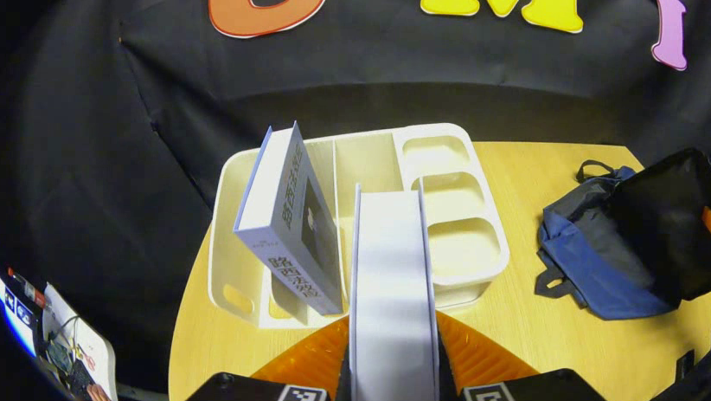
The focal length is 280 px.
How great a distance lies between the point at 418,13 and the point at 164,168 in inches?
29.92

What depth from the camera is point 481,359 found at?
8.1cm

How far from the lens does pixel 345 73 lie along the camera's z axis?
0.50 meters

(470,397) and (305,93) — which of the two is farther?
(305,93)

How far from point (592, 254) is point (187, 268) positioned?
1.07m

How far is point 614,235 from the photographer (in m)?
0.33

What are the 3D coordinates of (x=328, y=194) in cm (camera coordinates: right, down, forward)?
(-4.3, -1.1, 42.7)

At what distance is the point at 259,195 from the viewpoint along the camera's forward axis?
0.21 m

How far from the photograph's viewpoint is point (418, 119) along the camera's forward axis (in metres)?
0.57

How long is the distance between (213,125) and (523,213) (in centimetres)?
75.1

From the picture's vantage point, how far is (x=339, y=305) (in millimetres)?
334

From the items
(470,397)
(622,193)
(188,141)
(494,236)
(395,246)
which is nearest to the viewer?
(470,397)

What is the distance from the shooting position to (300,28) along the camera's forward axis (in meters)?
0.43

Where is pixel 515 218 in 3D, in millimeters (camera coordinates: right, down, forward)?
(291, 38, 437)

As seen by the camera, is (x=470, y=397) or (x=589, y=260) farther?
(x=589, y=260)

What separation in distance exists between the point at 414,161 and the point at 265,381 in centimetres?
31.9

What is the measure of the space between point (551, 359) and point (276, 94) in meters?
0.74

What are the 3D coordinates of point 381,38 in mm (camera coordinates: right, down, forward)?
(37, -351, 438)

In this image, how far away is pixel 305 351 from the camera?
3.93 inches

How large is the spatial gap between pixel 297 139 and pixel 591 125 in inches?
27.31

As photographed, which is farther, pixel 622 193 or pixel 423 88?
pixel 423 88

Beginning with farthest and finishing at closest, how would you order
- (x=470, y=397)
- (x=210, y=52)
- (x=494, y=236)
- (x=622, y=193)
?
1. (x=210, y=52)
2. (x=622, y=193)
3. (x=494, y=236)
4. (x=470, y=397)

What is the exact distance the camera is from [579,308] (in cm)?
28.3
